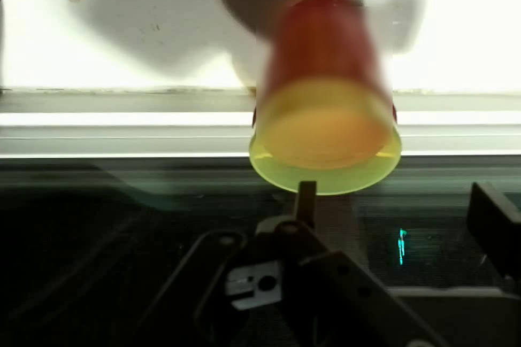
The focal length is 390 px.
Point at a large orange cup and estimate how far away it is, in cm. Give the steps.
Pixel: (324, 140)
Opposite edges: (266, 86), (393, 107)
Apparent size = √((393 − 266)² + (107 − 86)²) = 129 px
True size ≈ 6.4 cm
Distance = focal length × true size ÷ apparent size = 390 × 6.4 ÷ 129 = 19.3 cm
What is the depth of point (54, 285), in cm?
29.5
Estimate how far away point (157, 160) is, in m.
0.294
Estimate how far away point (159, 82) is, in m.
0.290
